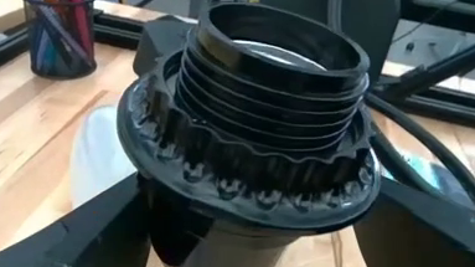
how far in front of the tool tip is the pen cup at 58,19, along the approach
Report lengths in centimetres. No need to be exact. 37 centimetres
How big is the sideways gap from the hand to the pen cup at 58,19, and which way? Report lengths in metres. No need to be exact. Left 0.19 metres
